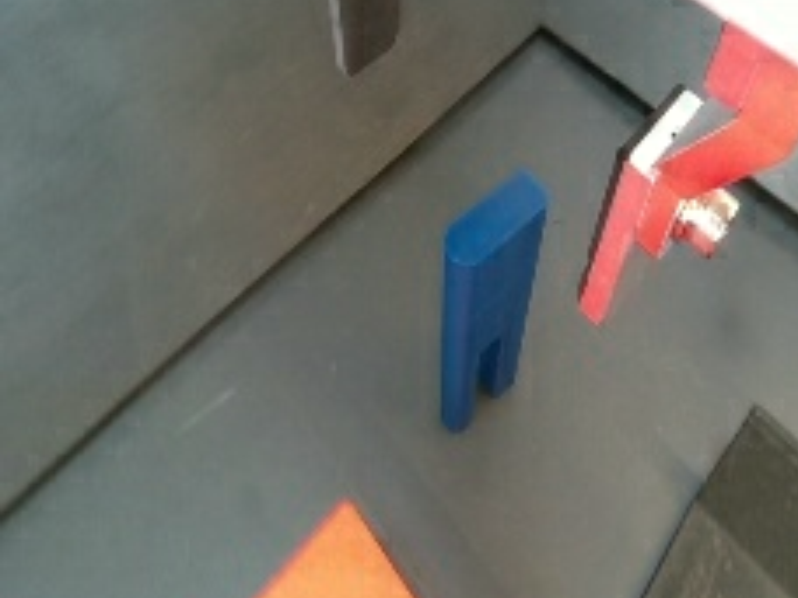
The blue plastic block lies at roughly 17.9 cm from the camera.
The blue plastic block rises 10.0 cm from the table.
